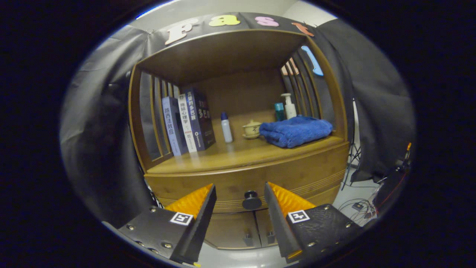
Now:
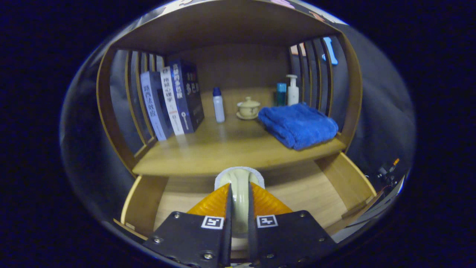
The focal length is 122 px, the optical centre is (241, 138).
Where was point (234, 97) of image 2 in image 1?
[240, 122]
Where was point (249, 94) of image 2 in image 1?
[253, 118]
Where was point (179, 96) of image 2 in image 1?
[193, 118]
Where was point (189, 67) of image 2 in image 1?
[201, 96]
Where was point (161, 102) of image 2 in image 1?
[178, 123]
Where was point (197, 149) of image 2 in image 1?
[205, 157]
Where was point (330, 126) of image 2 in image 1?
[321, 124]
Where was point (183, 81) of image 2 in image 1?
[196, 106]
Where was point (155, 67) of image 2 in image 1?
[173, 94]
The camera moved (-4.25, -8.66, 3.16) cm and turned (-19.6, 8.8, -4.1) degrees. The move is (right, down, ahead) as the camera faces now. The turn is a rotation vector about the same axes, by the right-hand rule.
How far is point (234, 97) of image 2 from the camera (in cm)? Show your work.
Match in image 1: (240, 122)
Lens distortion: too large to triangulate
Estimated depth ≈ 46.9 cm
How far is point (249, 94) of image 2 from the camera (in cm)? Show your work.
Match in image 1: (253, 118)
Lens distortion: too large to triangulate
Estimated depth ≈ 47.1 cm
